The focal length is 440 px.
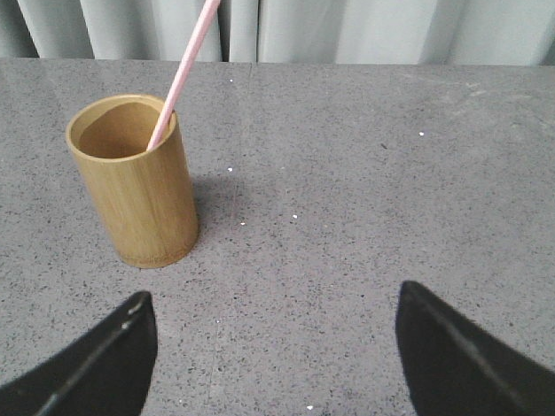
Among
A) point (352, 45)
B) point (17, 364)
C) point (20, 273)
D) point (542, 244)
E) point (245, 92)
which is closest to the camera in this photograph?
point (17, 364)

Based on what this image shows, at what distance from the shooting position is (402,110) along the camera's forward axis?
559mm

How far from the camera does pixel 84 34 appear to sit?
0.651m

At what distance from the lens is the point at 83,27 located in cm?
64.9

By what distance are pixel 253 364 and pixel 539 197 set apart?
0.338m

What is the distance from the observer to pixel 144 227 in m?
0.344

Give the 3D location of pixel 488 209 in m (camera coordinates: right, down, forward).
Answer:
(0.212, 0.001, 0.444)

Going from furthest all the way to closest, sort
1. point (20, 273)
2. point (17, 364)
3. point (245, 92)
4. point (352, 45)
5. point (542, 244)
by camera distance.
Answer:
point (352, 45) → point (245, 92) → point (542, 244) → point (20, 273) → point (17, 364)

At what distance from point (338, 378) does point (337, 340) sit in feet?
0.097

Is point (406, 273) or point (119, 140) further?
point (406, 273)

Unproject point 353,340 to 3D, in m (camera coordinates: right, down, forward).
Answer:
(0.059, 0.104, 0.346)

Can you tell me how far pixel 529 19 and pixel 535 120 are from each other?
0.164 meters

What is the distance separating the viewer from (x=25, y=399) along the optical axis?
2.65 inches

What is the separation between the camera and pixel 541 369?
7.4 centimetres

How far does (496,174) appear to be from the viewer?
47.9 cm

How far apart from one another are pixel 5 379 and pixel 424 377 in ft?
1.090

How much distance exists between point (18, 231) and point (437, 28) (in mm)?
581

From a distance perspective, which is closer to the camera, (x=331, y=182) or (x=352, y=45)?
(x=331, y=182)

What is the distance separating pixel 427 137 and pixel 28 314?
1.470ft

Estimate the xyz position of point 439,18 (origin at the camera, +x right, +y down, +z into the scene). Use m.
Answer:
(0.223, -0.262, 0.605)

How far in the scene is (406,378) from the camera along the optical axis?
0.110m

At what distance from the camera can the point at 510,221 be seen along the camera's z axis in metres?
0.433

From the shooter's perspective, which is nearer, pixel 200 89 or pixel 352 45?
pixel 200 89
